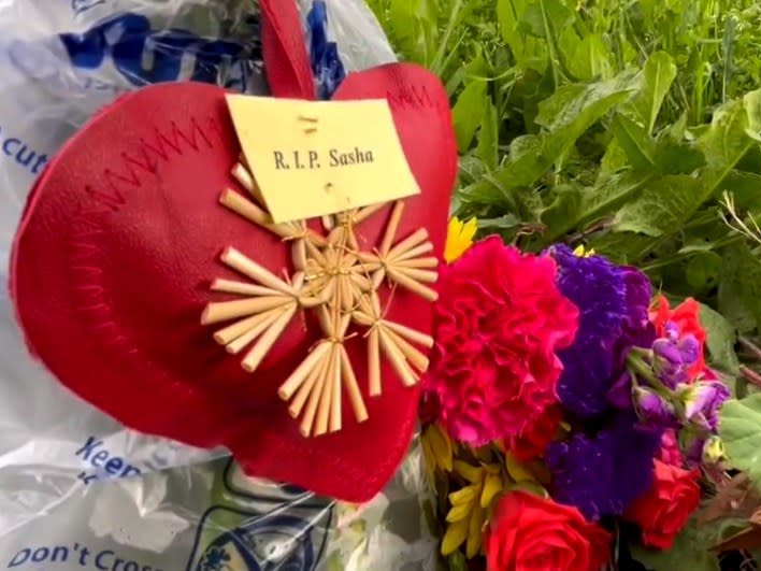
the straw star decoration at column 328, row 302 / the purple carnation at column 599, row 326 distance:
13.8 centimeters
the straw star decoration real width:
8.8 centimeters
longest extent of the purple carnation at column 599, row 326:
6.4 centimeters
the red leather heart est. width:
13.8 centimeters
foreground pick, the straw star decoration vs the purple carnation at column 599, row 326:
the straw star decoration
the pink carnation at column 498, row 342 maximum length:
7.6 centimeters
